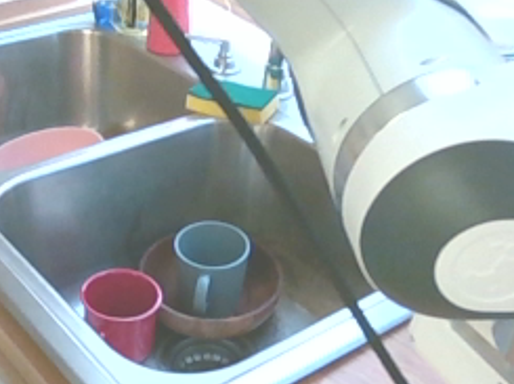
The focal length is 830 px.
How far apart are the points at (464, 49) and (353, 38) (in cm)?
5.2
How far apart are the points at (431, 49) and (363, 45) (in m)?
0.034
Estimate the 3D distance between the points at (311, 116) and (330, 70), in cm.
2.4
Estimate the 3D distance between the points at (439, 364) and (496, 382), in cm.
4.6
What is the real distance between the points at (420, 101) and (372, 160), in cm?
2.9
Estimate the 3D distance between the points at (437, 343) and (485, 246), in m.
0.204
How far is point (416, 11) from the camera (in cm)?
37.5
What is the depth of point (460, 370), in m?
0.482
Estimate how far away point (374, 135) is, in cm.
32.9
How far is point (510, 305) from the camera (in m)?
0.320
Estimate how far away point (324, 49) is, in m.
0.388
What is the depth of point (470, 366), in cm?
47.2
